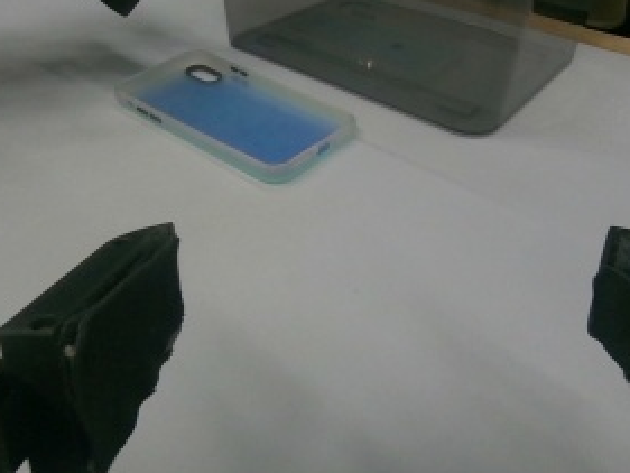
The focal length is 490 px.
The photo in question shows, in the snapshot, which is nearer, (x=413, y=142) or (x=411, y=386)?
(x=411, y=386)

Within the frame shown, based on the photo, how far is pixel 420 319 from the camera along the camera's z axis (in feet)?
0.617

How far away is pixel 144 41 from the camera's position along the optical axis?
389 millimetres

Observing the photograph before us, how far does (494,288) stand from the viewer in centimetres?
19.9

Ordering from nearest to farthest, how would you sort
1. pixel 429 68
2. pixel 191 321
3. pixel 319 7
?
pixel 191 321 → pixel 429 68 → pixel 319 7

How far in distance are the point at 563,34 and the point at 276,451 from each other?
0.304 meters

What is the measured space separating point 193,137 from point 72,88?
118 millimetres

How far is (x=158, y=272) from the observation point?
3.16 inches

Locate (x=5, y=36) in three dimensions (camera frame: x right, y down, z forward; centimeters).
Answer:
(-25.0, -16.2, 39.8)

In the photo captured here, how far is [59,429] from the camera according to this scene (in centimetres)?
6.5

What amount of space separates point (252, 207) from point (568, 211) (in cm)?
15.4

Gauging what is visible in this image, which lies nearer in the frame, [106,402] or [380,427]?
[106,402]

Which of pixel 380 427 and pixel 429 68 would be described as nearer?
pixel 380 427

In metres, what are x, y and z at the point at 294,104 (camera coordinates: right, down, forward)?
(-0.013, -0.085, 0.311)

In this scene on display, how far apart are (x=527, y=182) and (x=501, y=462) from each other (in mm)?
150

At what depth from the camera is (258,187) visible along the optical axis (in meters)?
0.250

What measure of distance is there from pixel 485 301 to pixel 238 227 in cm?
11.3

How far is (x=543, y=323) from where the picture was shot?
185 millimetres

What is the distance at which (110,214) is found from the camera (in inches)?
9.32

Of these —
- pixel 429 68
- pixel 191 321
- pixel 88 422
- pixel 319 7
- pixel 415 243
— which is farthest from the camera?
pixel 319 7

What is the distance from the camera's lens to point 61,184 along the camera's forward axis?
9.98 inches

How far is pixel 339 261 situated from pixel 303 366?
2.08 inches

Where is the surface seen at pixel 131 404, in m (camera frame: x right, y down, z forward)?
(-0.027, 0.025, 0.074)
